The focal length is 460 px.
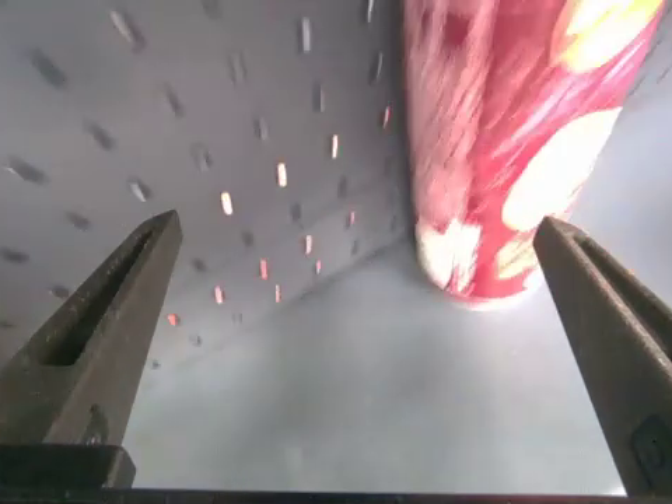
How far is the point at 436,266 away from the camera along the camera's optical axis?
238mm

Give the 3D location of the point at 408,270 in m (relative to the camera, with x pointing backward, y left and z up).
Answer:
(-0.274, -0.043, -0.011)

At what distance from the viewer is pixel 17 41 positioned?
0.395ft

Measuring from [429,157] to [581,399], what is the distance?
5.51 inches

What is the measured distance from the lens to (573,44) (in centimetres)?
13.2

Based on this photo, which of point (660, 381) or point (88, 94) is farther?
point (88, 94)

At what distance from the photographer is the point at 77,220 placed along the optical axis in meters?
0.167

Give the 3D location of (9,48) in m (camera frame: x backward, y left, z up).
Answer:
(-0.120, 0.088, 0.055)

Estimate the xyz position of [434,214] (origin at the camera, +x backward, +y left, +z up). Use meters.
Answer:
(-0.210, -0.044, 0.017)

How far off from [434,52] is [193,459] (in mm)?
209

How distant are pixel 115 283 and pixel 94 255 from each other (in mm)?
99

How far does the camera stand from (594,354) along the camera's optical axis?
0.099 m

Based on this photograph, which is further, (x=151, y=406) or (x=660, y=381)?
(x=151, y=406)

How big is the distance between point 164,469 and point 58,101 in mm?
175

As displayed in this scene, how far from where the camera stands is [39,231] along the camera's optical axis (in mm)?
163

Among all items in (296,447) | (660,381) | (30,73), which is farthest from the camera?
(296,447)

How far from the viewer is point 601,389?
96 millimetres

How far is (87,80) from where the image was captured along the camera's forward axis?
136mm

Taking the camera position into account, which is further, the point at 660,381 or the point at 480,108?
the point at 480,108

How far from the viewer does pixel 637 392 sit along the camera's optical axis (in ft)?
0.277

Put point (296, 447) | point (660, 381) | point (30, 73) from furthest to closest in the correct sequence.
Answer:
point (296, 447), point (30, 73), point (660, 381)

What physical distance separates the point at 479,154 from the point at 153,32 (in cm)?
11.6

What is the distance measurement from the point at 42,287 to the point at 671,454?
0.202m
